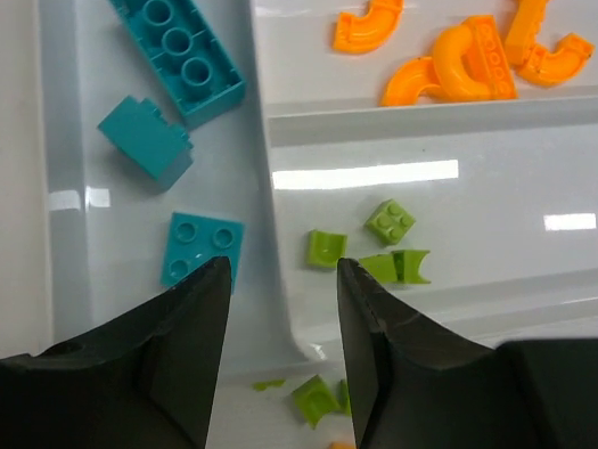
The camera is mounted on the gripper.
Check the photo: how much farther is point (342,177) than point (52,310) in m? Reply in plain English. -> The gap is 0.058 meters.
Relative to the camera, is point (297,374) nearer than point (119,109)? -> No
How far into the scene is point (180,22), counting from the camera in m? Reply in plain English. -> I'd say 0.200 meters.
